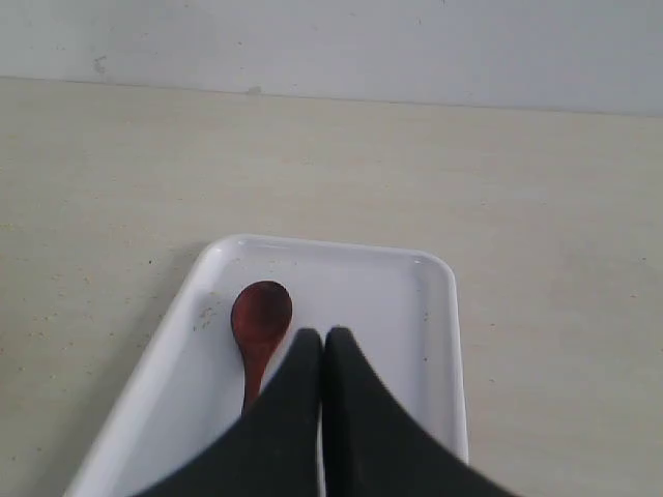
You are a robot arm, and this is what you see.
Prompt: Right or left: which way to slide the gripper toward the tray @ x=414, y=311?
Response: right

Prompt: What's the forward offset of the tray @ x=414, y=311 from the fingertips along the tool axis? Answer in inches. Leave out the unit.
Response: 9.1

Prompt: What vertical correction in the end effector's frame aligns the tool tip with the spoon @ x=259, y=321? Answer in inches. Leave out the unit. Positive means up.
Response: -4.4

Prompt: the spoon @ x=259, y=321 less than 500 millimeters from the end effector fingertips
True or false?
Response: True

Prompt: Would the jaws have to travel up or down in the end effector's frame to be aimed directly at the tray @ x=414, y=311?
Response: down

